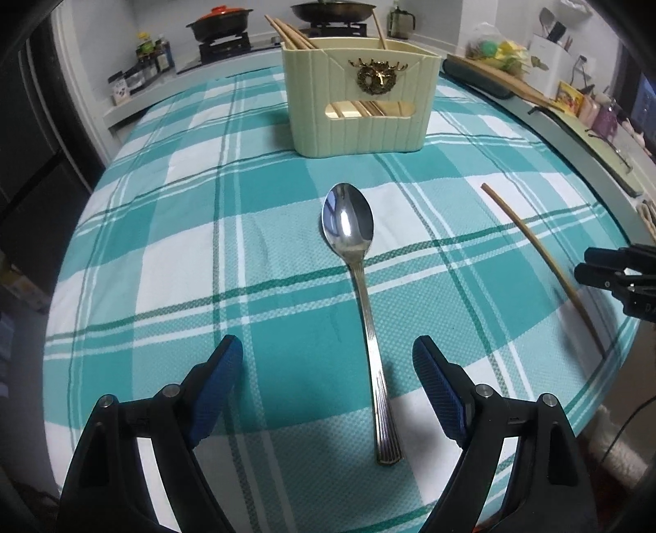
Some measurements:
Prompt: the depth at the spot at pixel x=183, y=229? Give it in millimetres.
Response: approx. 210 mm

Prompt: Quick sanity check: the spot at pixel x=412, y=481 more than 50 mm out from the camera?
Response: yes

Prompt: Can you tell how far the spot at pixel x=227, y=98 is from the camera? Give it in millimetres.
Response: approx. 410 mm

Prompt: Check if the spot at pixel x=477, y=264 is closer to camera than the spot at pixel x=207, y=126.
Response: yes

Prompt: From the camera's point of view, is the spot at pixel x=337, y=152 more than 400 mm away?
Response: no

